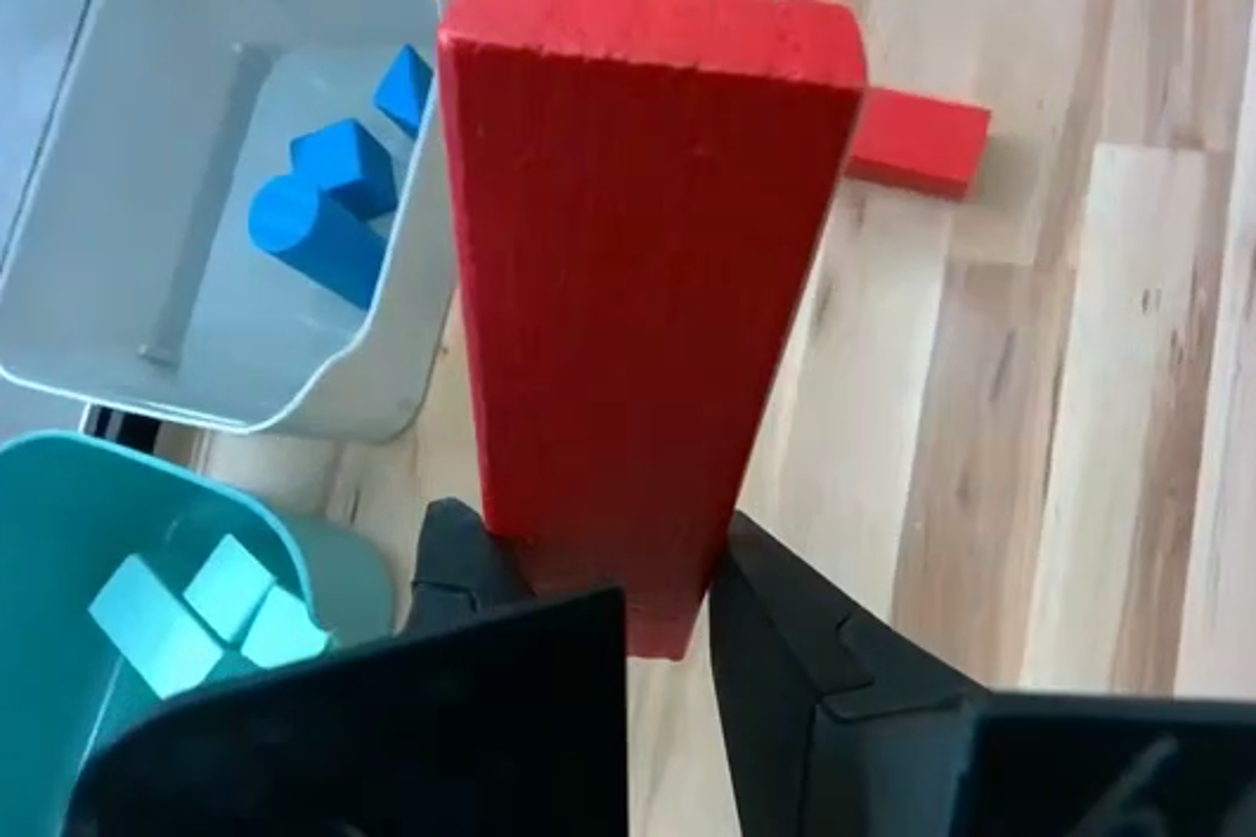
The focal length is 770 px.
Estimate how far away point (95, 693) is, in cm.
31.4
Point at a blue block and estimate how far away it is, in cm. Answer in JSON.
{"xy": [308, 232], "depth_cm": 26.6}
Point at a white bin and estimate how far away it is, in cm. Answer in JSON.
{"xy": [150, 320], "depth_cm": 32.6}
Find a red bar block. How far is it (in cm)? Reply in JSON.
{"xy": [918, 143], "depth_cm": 27.0}
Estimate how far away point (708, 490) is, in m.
0.083
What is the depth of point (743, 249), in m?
0.061
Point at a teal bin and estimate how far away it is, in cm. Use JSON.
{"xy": [8, 691], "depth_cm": 28.5}
